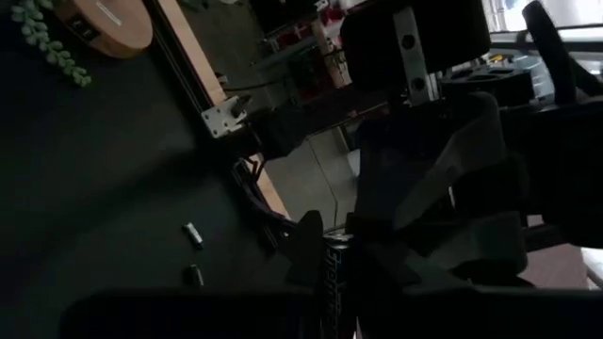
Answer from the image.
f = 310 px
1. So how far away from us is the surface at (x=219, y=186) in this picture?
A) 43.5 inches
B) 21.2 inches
B
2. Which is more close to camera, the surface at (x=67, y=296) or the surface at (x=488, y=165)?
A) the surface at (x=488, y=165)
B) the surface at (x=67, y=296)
A
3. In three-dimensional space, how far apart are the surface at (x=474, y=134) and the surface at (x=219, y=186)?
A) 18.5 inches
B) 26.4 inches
A
